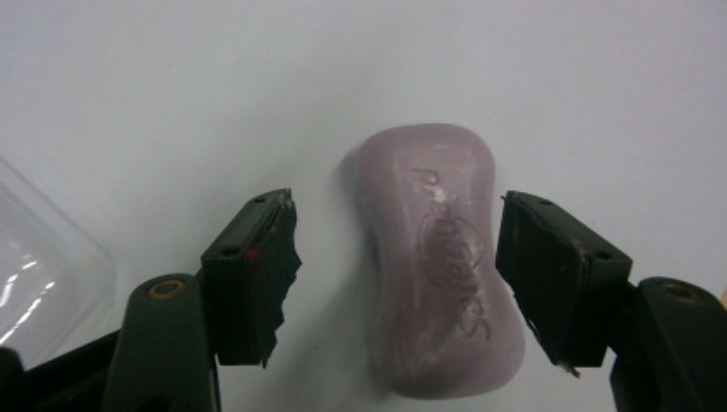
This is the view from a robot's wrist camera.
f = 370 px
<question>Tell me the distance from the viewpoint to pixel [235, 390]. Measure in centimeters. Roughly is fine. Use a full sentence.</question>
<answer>Pixel [235, 390] appears at a camera distance of 13 cm.</answer>
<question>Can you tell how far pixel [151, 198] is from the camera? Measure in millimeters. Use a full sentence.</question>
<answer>In camera coordinates, pixel [151, 198] has a depth of 146 mm.</answer>
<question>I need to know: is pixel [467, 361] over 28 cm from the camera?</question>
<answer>no</answer>
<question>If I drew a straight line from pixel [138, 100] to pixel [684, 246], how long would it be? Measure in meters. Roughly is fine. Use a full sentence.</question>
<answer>The distance of pixel [138, 100] from pixel [684, 246] is about 0.24 m.</answer>
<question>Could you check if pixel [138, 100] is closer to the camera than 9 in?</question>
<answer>yes</answer>
